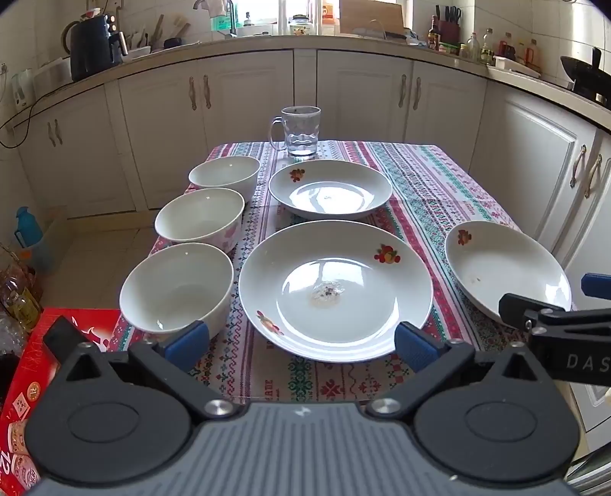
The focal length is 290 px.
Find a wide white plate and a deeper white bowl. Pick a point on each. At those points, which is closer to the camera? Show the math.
Wide white plate: at (317, 290), depth ≈ 28.3 cm
Deeper white bowl: at (234, 173), depth ≈ 44.2 cm
Compare the depths: 28.3 < 44.2
Closer to the camera: wide white plate
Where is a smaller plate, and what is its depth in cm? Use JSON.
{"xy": [493, 260], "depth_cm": 31.1}
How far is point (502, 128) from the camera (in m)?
0.86
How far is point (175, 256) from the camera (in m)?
0.27
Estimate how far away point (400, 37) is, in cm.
109.7
